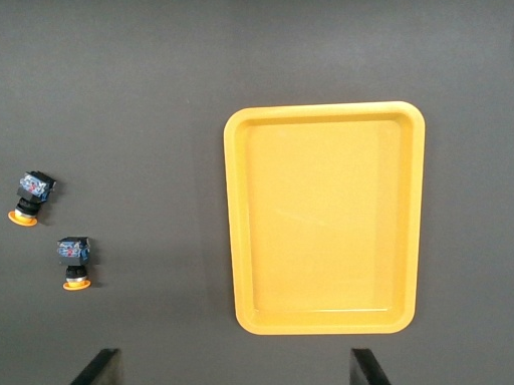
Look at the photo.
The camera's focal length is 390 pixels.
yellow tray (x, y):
(x=325, y=216)
